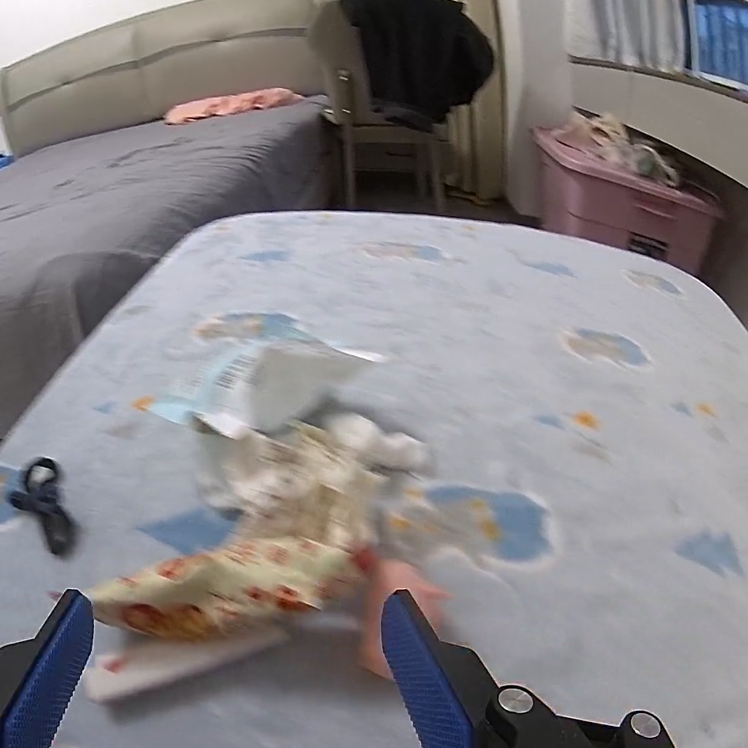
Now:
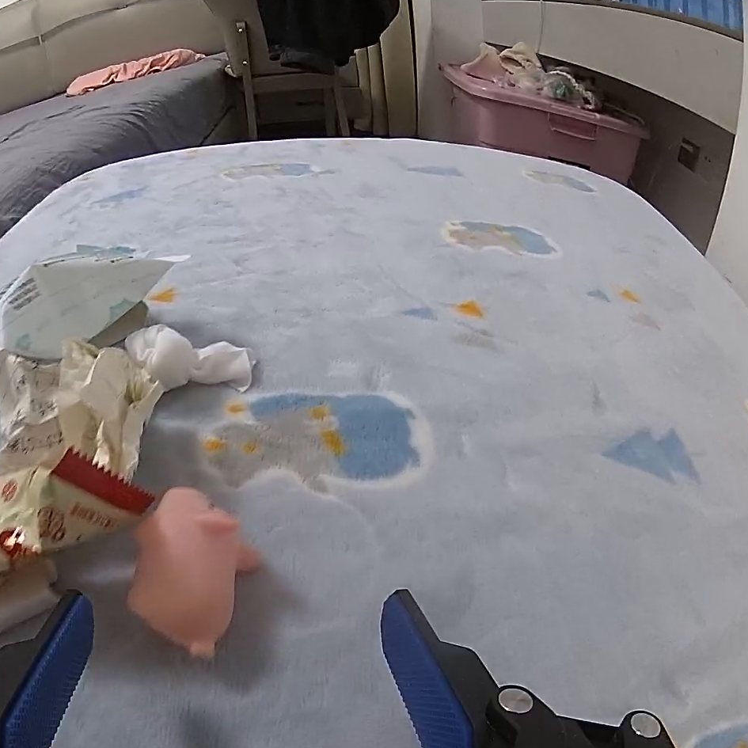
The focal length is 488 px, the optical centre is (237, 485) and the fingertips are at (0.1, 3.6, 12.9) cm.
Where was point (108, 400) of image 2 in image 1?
[345, 486]
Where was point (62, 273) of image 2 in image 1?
[288, 361]
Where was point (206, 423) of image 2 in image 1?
[391, 503]
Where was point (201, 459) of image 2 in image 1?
[391, 534]
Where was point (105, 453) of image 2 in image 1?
[345, 529]
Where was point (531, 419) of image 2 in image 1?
[629, 521]
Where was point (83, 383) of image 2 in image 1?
[326, 469]
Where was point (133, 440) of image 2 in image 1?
[363, 520]
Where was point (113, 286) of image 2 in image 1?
[320, 375]
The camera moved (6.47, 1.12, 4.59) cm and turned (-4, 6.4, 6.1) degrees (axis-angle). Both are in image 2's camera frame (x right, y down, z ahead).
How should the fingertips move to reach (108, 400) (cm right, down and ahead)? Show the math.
Match in image 1: (345, 486)
Lens distortion: small
With the camera's turn undone = (345, 486) rotated by (4, -6.4, -6.1) degrees = (287, 444)
Parallax in x = 287 − 108 = 179 px
Pixels from centre = 287 − 237 = 50 px
Depth = (focal length × move right − pixels from centre × move ahead) / parallax = (488 × 6.47 − 50 × 4.59) / 179 = (3157.36 − 229.5) / 179 = 2927.86 / 179 = 16.4 cm
Right of the camera ≈ -4.5 cm
Down from the camera ≈ -3.0 cm
Offset = (right, down, depth) − fingertips = (-4.5, -3.0, 16.4) − (0.1, 3.6, 12.9) = (-4.6, -6.6, 3.5) cm
Between the fingers? no
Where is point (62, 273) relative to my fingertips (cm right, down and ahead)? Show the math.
Match in image 1: (288, 361)
Lens distortion: too large to triangulate
Estimated depth ≈ 18.3 cm
Right of the camera ≈ -7.4 cm
Down from the camera ≈ -9.0 cm
Offset = (right, down, depth) − fingertips = (-7.4, -9.0, 18.3) − (0.1, 3.6, 12.9) = (-7.5, -12.6, 5.4) cm
Between the fingers? no
